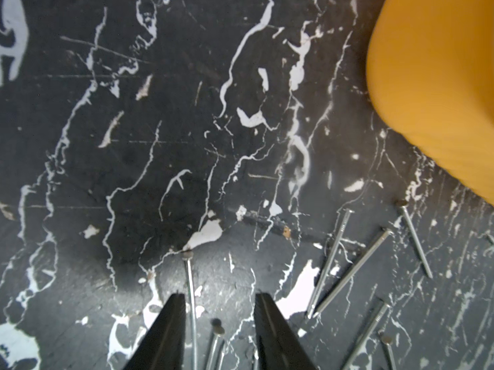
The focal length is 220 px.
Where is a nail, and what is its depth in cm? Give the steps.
Pixel: (347, 212)
Endpoints: (307, 318), (348, 209)
Apparent size = √((348 - 307)² + (318 - 209)²) = 116 px
Physical size ≈ 7.1 cm
Depth = focal length × physical size / apparent size = 220 × 7.1 / 116 = 13.5 cm
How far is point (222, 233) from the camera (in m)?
0.122
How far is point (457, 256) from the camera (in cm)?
17.8
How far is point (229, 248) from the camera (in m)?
0.124
